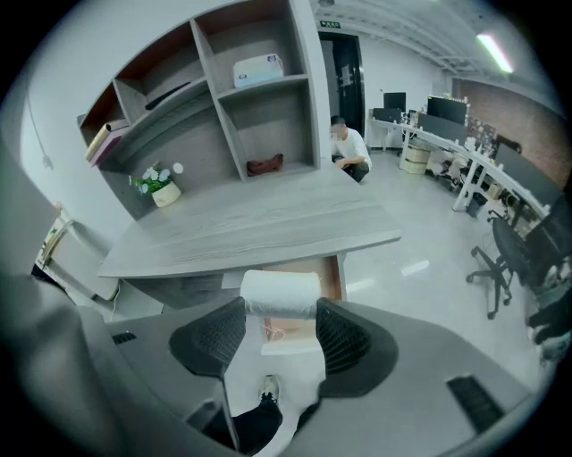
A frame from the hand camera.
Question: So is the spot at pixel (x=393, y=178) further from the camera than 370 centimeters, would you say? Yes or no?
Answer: No

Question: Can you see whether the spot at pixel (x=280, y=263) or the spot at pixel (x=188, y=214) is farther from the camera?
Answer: It's the spot at pixel (x=188, y=214).

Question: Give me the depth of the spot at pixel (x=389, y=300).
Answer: That's 60.6 centimeters.

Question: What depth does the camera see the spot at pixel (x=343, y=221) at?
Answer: About 22.1 centimeters from the camera.

